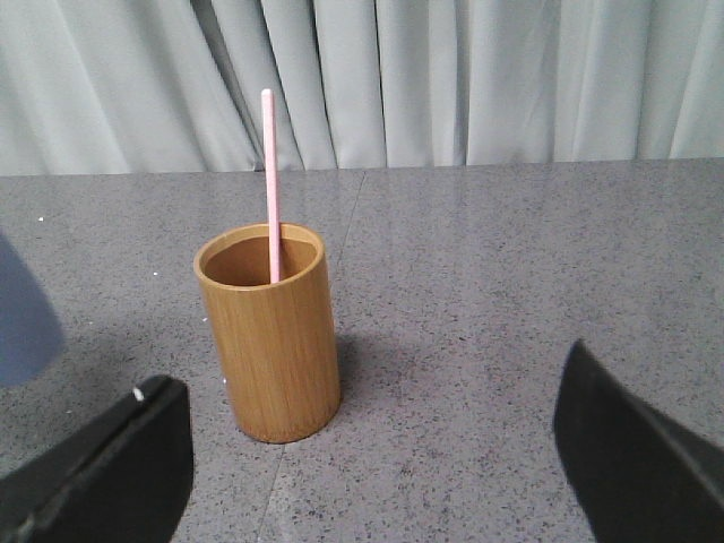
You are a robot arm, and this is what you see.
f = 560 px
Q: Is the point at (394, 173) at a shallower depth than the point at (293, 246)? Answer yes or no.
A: No
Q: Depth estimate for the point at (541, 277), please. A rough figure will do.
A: 21 inches
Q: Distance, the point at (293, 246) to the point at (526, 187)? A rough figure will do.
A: 16 inches
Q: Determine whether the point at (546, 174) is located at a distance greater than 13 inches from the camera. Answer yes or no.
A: Yes
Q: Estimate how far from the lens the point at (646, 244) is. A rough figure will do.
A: 22 inches
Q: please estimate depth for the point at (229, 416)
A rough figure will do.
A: 16 inches
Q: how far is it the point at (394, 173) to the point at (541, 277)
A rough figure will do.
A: 12 inches
